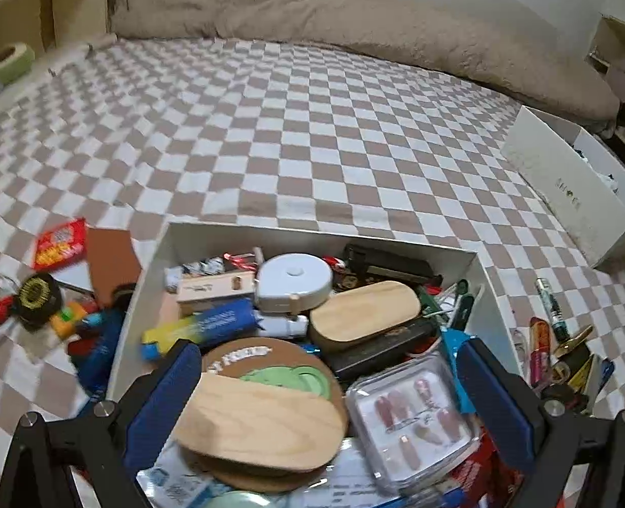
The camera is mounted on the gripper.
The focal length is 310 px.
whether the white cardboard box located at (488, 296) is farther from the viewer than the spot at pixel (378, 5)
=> no
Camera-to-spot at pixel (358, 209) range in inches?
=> 13.1
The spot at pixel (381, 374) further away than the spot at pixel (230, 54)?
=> no
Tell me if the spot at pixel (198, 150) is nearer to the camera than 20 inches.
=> yes
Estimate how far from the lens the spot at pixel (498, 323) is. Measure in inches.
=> 8.4
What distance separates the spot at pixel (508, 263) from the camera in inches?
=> 12.5
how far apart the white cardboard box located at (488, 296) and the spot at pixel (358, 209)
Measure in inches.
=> 6.4
